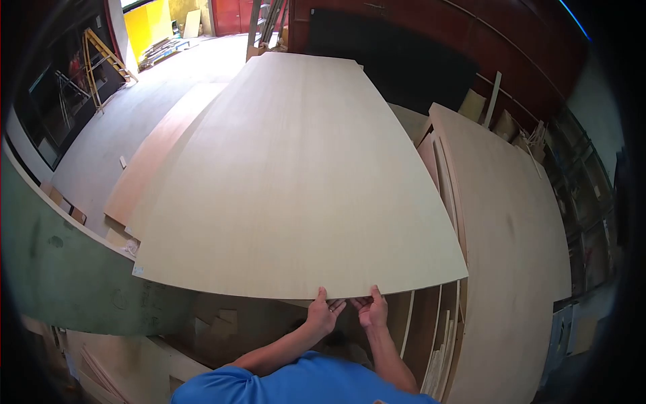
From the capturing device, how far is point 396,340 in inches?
26.33

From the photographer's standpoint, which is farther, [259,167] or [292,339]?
[259,167]

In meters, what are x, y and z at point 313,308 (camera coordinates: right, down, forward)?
(-0.002, 0.266, 0.457)

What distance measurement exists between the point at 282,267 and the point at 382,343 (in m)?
0.350

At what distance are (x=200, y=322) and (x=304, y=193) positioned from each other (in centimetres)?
130.0

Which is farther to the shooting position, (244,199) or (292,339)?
(244,199)

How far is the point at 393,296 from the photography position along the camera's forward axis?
80.5 cm

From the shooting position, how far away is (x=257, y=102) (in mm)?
1149

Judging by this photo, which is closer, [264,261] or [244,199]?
[264,261]

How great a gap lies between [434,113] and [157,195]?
191.8 centimetres

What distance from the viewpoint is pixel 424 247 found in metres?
0.606

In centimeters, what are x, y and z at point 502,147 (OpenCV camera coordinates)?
(176.7, -49.1, 127.8)

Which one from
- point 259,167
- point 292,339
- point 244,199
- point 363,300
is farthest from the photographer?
point 259,167

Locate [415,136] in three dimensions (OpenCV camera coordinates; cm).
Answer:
(109.3, -67.8, 196.0)

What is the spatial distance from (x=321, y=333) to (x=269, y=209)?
424 millimetres

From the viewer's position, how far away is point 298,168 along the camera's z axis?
79.3 cm

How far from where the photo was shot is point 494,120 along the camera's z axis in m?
2.173

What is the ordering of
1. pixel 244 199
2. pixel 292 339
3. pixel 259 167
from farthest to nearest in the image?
pixel 259 167
pixel 244 199
pixel 292 339

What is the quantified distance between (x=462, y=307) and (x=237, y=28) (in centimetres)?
895.2

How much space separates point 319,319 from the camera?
0.431 meters

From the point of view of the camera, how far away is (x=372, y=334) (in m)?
0.438

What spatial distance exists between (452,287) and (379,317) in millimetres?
499

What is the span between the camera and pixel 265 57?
1850 millimetres
